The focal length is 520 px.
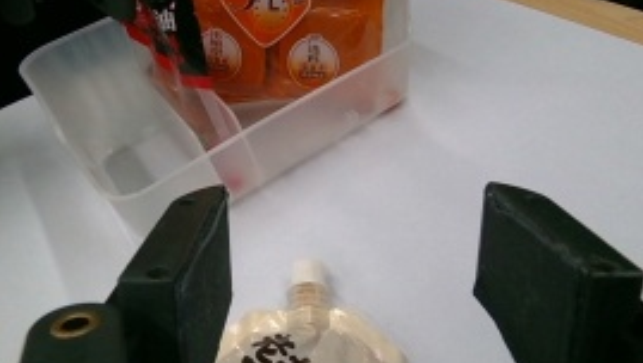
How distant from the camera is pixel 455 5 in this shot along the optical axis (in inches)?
18.49

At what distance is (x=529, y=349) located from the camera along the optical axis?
0.083 meters

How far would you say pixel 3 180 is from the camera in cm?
40.2

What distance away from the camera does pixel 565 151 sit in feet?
1.037

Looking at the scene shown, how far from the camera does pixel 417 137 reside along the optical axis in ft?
1.150

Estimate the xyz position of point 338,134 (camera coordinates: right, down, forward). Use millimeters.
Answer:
(11, -32, 353)

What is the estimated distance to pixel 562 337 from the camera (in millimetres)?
74

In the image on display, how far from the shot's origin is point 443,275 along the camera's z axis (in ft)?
0.878

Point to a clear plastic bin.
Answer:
(111, 139)

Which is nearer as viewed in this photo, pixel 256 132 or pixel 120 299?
pixel 120 299

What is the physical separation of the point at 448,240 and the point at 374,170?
0.072m

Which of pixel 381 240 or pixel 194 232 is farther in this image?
pixel 381 240

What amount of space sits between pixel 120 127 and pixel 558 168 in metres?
0.307

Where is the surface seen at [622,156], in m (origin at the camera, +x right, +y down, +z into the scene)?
(0.175, -0.015, 0.305)

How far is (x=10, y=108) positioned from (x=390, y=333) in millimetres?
427

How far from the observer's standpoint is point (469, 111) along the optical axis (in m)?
0.360

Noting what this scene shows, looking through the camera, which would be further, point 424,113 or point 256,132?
point 424,113

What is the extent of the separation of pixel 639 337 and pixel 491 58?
0.361m

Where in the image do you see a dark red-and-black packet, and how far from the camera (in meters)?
[168, 29], 0.280 meters
